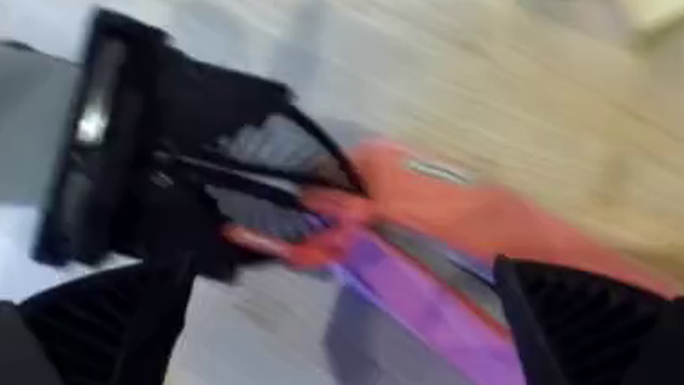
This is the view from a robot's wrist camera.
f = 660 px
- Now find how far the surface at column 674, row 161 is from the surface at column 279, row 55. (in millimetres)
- About 226 millimetres.
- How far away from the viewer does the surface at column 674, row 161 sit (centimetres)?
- About 33.5 centimetres.
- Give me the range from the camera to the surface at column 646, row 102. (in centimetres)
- About 34.2 centimetres.
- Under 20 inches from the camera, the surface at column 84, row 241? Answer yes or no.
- Yes.
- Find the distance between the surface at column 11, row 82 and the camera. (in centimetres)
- About 22.5 centimetres.
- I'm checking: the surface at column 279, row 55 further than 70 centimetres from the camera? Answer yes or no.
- No.
